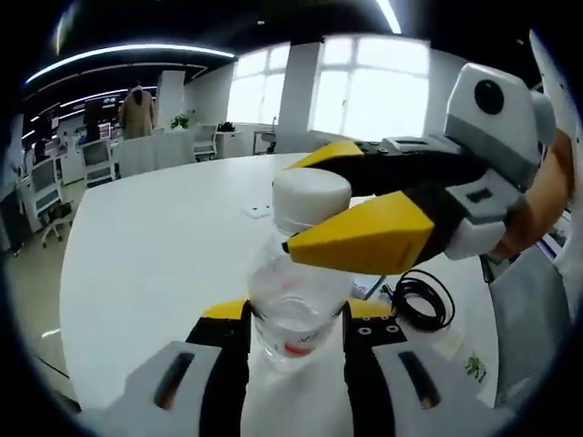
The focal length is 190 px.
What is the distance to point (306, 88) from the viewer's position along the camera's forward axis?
2.60 meters

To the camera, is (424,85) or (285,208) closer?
(285,208)

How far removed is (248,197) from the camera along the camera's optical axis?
1.689ft

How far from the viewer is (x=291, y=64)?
101.42 inches

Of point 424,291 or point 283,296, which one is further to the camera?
point 424,291

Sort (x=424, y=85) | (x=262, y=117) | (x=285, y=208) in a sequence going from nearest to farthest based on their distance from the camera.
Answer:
(x=285, y=208) < (x=424, y=85) < (x=262, y=117)

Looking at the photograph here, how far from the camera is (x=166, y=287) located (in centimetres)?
20.5

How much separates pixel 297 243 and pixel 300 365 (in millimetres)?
152

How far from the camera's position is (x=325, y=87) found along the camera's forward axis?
8.194ft

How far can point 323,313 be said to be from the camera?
0.09 meters

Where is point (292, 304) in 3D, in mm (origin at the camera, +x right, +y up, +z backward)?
(-2, -41, -83)

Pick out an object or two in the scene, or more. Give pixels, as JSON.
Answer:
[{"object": "clear bottle", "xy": [298, 292]}]

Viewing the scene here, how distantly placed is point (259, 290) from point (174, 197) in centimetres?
49.5

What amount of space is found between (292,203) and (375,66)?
304.1 centimetres

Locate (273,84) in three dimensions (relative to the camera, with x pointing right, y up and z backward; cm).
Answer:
(-43.8, 252.7, -300.4)

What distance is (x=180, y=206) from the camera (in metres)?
0.41

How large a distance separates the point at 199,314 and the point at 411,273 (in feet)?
1.16

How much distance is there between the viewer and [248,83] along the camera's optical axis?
3.33 meters
